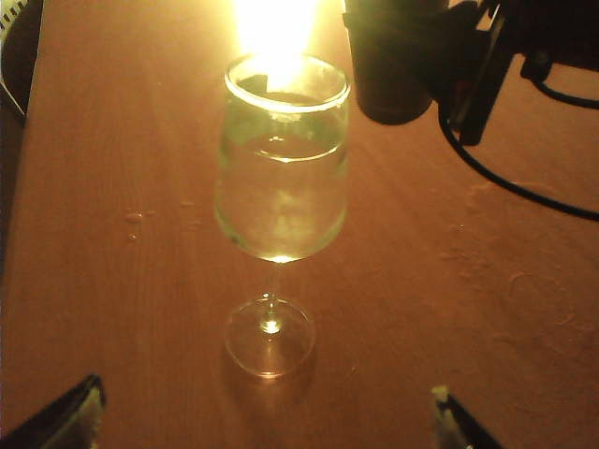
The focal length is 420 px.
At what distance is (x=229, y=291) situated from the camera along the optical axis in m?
0.376

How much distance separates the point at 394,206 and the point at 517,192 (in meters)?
0.160

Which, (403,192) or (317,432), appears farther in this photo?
(403,192)

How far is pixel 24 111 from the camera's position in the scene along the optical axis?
0.546 metres

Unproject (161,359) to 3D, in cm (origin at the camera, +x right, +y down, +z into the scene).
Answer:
(-11.2, 10.3, 32.6)

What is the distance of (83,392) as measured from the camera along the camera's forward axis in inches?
3.48

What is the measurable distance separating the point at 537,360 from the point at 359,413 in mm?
160

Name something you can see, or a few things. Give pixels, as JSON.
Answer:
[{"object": "black thermos cup", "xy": [393, 65]}, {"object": "stemmed glass", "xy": [282, 179]}]

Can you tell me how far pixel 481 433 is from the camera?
0.274 ft

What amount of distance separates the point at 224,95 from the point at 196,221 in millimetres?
259

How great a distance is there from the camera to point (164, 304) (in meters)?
0.361

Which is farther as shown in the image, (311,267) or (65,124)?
(65,124)

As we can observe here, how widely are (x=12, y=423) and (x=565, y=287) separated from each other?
472 mm

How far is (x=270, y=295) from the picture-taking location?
1.228 feet

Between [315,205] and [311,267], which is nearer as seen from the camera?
[315,205]

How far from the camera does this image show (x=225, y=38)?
0.755 metres

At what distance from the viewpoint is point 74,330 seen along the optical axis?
1.108 feet

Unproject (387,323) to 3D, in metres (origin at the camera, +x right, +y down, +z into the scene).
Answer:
(0.069, 0.084, 0.367)
